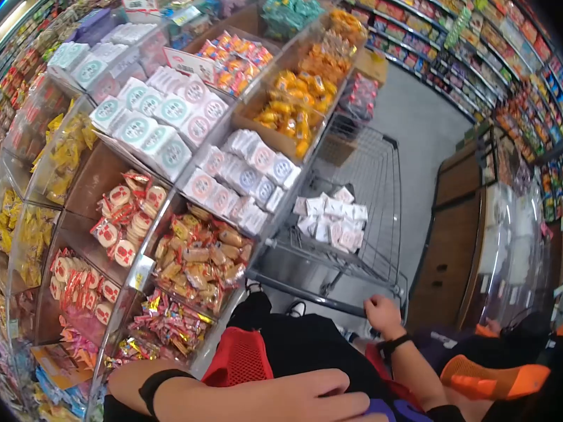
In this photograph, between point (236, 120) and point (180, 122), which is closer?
point (180, 122)

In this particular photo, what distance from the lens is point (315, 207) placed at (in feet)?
3.44

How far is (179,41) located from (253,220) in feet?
2.26

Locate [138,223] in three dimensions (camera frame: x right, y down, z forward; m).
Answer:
(-0.426, 0.043, 0.547)

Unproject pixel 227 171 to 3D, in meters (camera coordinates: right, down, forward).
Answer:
(-0.177, -0.133, 0.694)

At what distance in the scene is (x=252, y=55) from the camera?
2.013 feet

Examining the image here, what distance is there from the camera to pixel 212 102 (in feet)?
1.79

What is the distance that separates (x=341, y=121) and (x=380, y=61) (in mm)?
801

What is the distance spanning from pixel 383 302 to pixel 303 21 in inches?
48.32

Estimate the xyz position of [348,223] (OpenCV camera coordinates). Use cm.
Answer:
(33.8, 6.3, 105.0)

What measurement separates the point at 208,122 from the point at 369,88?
1068mm

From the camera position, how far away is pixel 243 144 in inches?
25.62

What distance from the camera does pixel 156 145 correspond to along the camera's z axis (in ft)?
1.31

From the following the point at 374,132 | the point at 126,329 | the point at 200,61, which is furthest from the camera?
the point at 374,132

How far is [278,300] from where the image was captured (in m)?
1.30

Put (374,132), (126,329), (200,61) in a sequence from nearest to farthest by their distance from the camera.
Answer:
(200,61) → (126,329) → (374,132)

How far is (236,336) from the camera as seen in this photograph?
1.398 feet

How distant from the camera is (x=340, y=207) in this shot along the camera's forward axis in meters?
1.08

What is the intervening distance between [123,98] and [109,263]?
0.51m

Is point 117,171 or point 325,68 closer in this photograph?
point 117,171

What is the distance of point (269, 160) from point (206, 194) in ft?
0.76

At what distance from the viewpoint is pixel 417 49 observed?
1.99 metres
